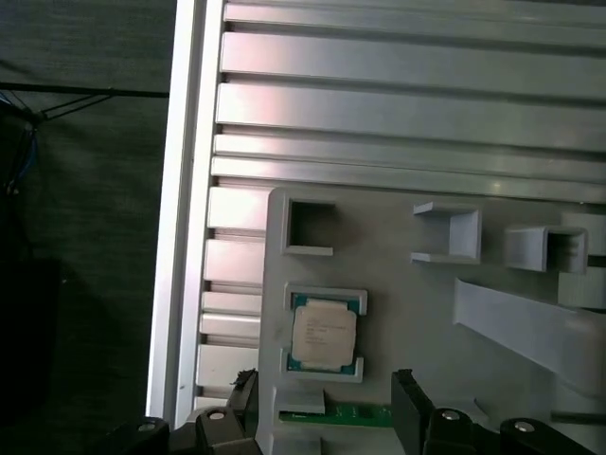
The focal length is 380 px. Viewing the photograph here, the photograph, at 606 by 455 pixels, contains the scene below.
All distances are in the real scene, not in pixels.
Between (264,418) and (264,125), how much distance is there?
21.8 centimetres

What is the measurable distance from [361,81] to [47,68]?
127.5 centimetres

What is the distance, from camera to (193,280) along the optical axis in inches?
11.22

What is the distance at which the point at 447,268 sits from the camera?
0.906 ft

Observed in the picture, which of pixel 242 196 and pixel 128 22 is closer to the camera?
pixel 242 196

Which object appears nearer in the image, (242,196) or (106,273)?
(242,196)

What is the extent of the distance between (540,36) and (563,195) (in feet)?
0.404

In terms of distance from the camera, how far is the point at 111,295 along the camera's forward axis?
44.24 inches

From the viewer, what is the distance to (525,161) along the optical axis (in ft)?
0.927

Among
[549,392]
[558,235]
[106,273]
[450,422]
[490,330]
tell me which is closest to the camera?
[450,422]

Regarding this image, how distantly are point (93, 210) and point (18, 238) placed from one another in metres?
0.231

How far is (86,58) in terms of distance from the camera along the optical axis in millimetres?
1159

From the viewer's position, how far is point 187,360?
284 mm

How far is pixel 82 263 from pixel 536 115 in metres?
1.207

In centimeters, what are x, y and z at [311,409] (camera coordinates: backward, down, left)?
(-25.2, 11.9, -0.7)

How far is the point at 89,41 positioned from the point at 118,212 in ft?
1.796

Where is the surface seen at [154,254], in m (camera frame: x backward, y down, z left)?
(-1.128, 0.070, 0.440)

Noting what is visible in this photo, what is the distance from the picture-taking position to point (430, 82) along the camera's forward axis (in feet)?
0.933

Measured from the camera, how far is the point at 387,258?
277 millimetres

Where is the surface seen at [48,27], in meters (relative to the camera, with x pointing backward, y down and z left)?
(-1.163, -0.636, 0.790)

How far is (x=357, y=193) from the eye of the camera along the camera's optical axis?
0.279 meters

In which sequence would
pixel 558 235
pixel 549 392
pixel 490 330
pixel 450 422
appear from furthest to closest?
pixel 549 392, pixel 558 235, pixel 490 330, pixel 450 422

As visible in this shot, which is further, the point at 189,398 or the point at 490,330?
the point at 189,398
